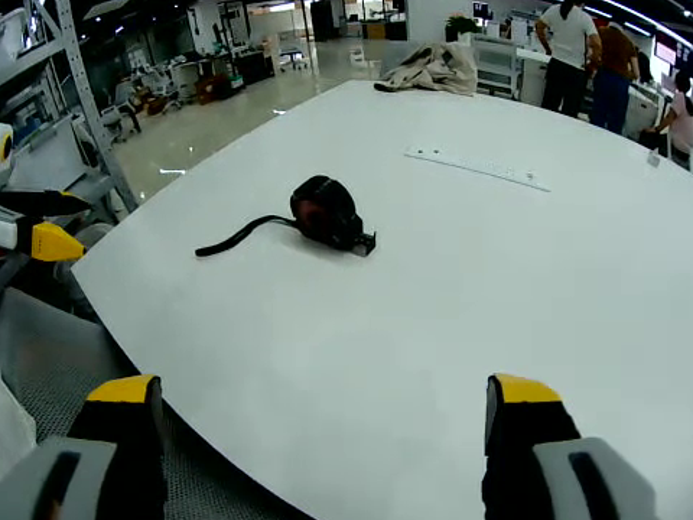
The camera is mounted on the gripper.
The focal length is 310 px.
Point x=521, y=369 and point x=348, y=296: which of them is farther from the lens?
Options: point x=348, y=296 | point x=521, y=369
point x=348, y=296
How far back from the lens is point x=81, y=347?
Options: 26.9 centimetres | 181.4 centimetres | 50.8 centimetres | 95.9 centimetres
26.9 centimetres
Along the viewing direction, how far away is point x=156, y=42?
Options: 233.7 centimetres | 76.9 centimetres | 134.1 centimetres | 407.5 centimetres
407.5 centimetres
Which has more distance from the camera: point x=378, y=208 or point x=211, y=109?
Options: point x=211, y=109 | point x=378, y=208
point x=211, y=109
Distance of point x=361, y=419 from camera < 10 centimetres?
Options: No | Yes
No
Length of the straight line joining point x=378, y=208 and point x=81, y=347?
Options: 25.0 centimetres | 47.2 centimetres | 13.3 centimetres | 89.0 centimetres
47.2 centimetres
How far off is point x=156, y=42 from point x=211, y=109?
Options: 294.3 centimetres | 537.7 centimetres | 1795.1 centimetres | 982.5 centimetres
294.3 centimetres
